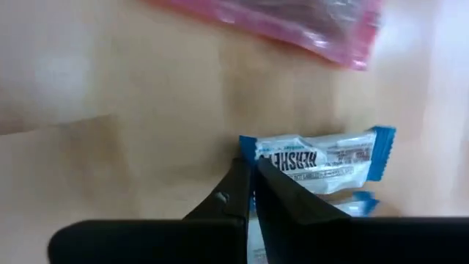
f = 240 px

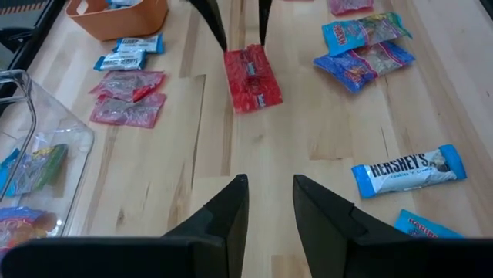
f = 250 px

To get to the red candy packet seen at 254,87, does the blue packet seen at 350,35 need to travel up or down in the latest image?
down

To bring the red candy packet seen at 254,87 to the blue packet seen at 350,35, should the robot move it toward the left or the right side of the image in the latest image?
right

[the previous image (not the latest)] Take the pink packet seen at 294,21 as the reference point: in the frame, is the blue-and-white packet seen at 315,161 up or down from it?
down

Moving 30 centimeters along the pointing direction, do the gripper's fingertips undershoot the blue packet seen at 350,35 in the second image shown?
No

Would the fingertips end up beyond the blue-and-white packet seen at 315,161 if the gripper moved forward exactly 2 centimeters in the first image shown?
Yes

